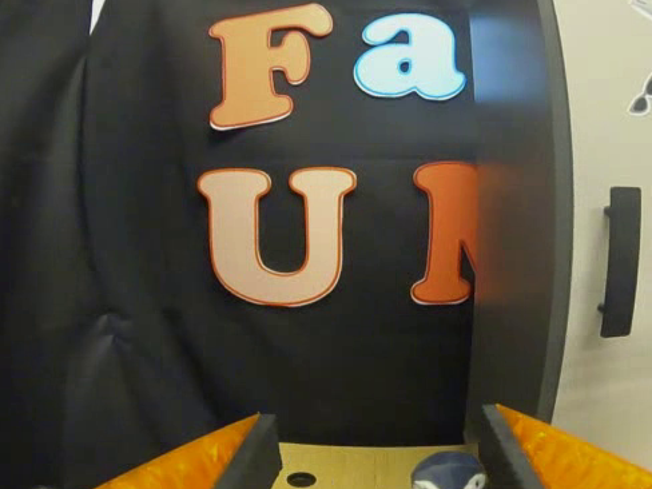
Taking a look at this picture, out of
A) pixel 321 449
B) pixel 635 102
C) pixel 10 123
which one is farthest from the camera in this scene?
pixel 321 449

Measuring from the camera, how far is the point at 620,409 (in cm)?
33.0

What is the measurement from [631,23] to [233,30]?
80.1 cm

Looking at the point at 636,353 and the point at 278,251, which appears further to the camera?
the point at 278,251

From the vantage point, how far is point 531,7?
32.5 cm

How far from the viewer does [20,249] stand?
650mm

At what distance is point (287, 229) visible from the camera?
83.1 cm

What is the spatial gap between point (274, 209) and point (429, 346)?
43.4 centimetres

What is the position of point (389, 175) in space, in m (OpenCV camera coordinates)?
(0.120, -0.149, 0.800)

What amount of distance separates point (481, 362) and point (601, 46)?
0.521 metres

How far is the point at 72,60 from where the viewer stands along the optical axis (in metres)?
0.769

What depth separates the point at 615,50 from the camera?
29.2 cm

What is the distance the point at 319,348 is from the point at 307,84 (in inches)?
23.88

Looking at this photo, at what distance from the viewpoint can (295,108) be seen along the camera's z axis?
0.823m

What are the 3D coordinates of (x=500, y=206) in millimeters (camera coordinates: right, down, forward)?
(226, -55, 519)

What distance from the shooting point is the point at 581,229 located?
32.1cm

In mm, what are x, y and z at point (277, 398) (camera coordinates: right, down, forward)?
(-111, 378, 868)

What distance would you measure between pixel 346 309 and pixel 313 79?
532mm

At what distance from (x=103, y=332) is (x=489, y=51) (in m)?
0.922

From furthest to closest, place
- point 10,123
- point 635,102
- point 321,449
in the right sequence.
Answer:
point 321,449, point 10,123, point 635,102

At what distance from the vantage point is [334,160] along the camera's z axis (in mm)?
816

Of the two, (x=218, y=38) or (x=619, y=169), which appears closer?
(x=619, y=169)

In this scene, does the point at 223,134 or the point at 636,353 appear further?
the point at 223,134
